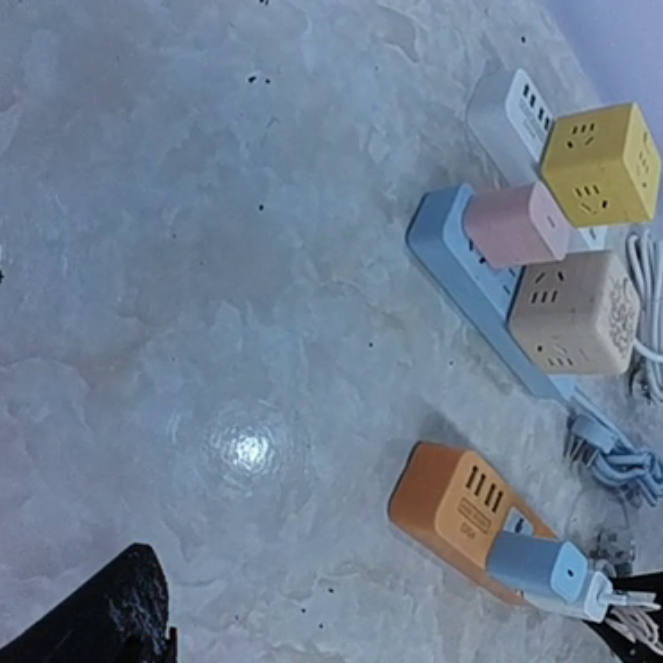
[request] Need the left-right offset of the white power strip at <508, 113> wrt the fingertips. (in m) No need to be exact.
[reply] Approximately 0.06 meters right.
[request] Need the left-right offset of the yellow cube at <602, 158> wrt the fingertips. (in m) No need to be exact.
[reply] Approximately 0.11 meters right.
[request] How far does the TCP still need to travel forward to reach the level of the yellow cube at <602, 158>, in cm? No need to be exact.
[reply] 30 centimeters from the fingertips.
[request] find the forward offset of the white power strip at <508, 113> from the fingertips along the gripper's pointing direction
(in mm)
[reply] 322 millimeters or so.
